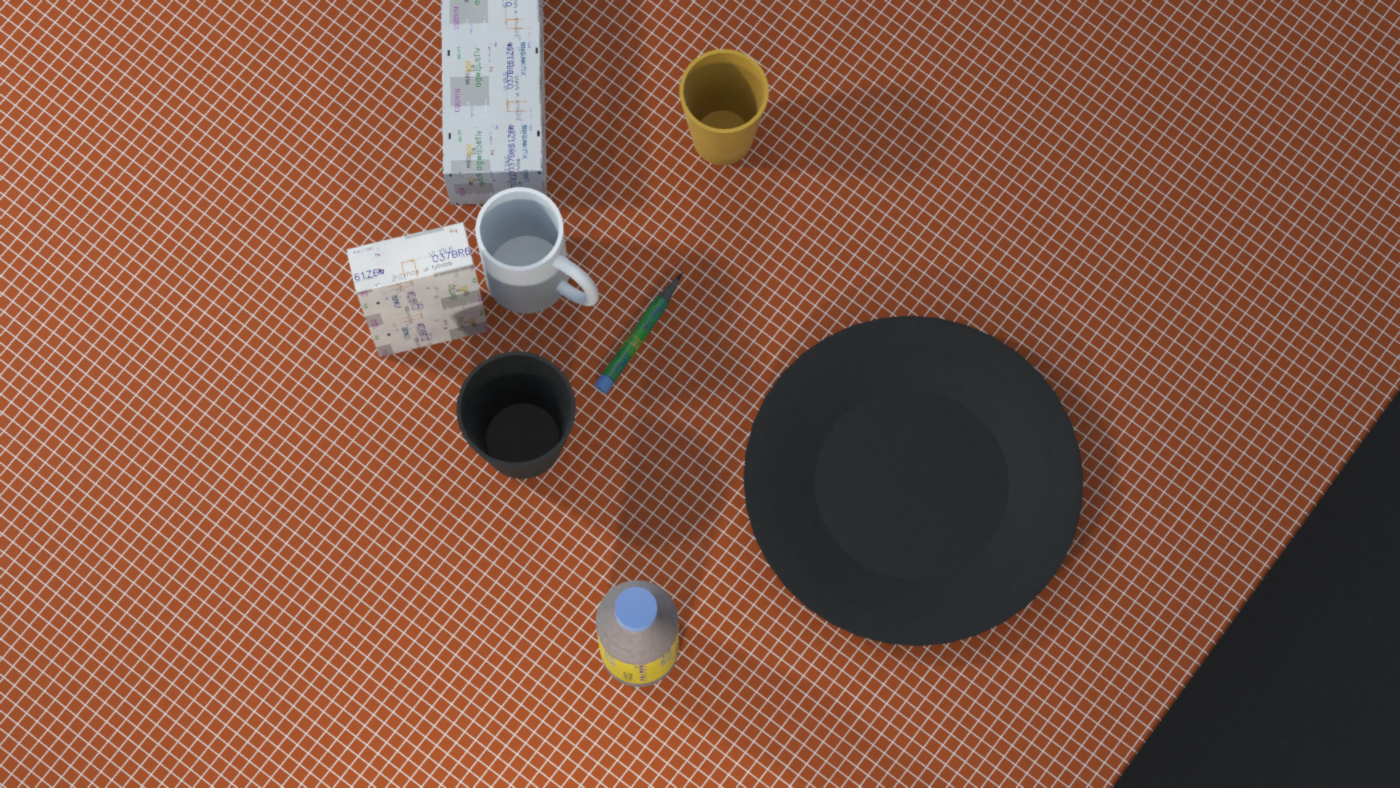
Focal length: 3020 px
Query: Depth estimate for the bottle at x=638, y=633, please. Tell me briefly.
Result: That's 216 cm.
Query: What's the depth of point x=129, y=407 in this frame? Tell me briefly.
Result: The depth is 234 cm.
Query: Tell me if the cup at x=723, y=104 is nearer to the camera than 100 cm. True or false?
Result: False.
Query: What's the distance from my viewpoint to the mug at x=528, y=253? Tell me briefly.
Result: It's 237 cm away.
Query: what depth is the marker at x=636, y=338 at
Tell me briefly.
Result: It's roughly 235 cm from the lens.
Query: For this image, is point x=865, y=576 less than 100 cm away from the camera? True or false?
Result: False.
